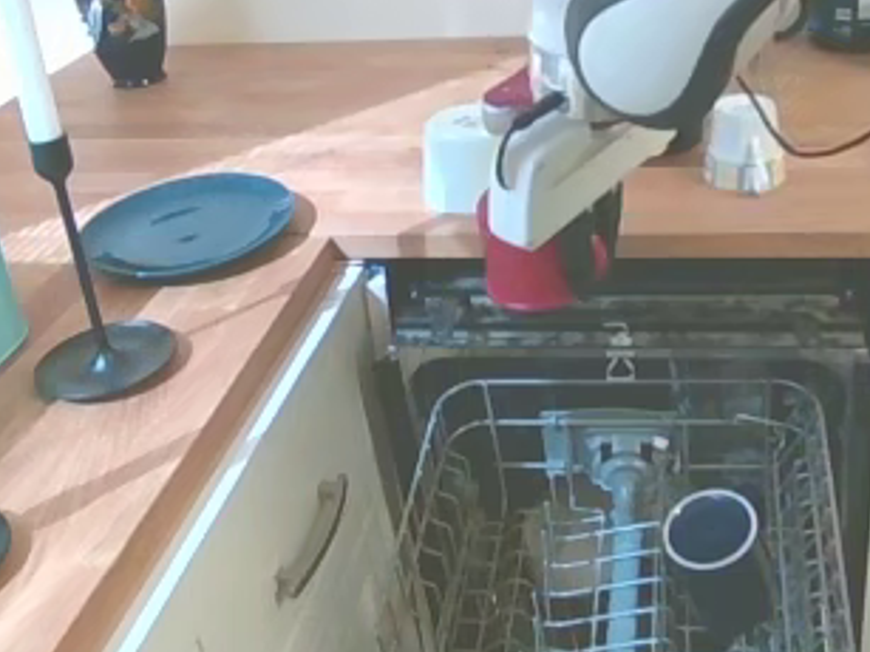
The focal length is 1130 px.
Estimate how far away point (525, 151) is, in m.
0.749
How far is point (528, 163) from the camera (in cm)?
74.7
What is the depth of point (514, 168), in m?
0.753
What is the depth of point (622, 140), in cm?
82.7
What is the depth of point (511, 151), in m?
0.745
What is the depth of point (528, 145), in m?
0.750
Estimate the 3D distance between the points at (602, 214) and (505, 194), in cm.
11.5
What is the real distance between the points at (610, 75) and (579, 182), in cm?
18.0
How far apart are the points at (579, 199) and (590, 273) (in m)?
0.097
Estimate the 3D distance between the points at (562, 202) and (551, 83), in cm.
8.4
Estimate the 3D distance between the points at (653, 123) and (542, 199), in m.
0.143
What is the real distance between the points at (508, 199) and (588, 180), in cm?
7.1
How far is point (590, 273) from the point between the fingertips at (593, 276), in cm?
1.9
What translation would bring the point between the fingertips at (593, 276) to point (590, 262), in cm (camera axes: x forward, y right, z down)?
-2.8, -0.4, -1.4
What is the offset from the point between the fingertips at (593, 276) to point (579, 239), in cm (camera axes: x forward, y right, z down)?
-3.7, -1.3, -3.2
